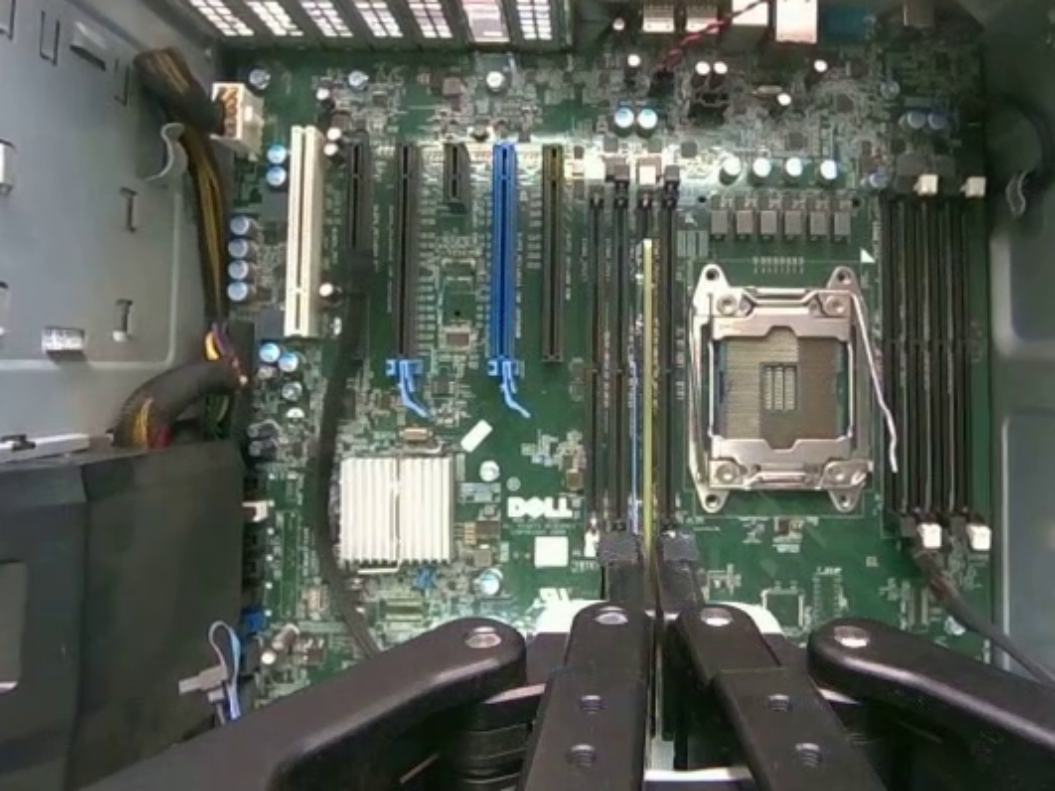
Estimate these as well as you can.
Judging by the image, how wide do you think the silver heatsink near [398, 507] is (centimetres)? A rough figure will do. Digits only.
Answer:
5
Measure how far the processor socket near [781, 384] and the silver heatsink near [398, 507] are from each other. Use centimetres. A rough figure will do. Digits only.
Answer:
17
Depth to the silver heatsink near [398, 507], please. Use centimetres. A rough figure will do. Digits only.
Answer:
32
